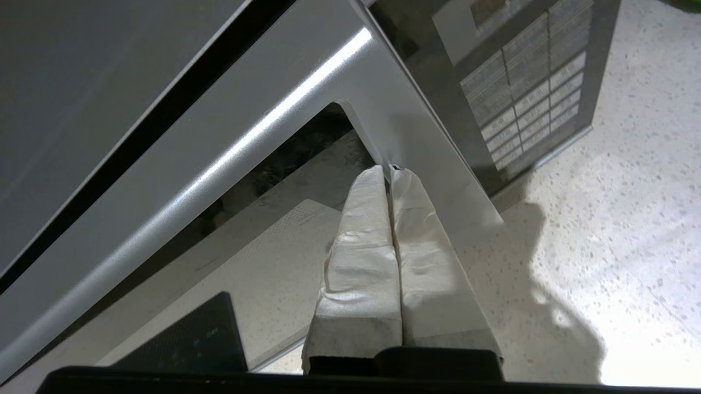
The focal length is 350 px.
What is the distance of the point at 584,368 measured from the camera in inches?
10.68

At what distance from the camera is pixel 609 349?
26.7 cm

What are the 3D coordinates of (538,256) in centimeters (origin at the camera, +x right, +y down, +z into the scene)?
(16.1, 5.1, 30.5)

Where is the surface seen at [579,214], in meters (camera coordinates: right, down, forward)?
(0.192, 0.014, 0.298)

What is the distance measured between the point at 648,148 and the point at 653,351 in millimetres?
157

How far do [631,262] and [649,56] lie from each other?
17.9 cm

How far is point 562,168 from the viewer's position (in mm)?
313

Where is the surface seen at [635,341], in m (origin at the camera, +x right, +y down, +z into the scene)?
(0.210, 0.107, 0.261)

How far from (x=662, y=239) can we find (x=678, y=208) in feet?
0.088

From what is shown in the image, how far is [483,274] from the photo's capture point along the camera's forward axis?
32.3cm

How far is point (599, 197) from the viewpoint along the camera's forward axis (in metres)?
0.294

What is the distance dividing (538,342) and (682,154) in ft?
0.614

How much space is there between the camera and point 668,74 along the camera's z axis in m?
0.292

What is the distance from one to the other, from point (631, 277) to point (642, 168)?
89mm

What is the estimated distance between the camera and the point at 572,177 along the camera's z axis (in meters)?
0.308

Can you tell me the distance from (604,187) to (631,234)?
0.042 meters

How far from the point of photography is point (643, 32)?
0.309 m

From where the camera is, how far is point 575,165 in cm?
30.9
